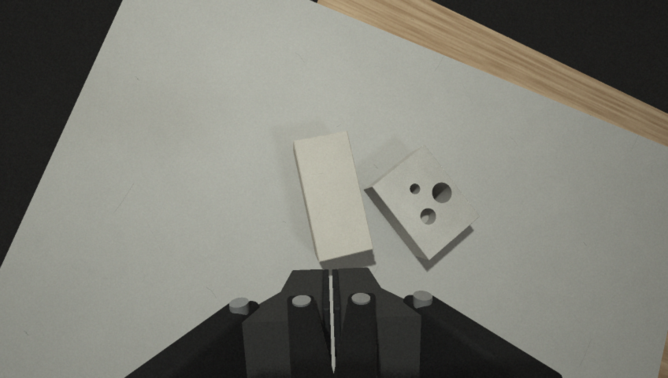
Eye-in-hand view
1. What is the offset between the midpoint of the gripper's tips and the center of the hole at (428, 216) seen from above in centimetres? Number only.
10.7
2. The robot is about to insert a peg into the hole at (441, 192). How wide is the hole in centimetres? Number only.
1.8
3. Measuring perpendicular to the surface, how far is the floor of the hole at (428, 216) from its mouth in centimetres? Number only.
1.6
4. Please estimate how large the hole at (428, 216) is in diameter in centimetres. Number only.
1.4
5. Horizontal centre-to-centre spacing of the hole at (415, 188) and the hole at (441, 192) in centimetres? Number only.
2.5
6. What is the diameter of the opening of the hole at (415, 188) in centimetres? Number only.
0.9
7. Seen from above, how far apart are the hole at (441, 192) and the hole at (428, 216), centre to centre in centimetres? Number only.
2.4
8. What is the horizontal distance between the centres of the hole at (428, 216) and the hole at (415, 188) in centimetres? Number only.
2.6
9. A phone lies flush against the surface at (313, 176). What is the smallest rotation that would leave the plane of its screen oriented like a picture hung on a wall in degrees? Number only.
90
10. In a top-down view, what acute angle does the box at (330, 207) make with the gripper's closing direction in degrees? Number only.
79
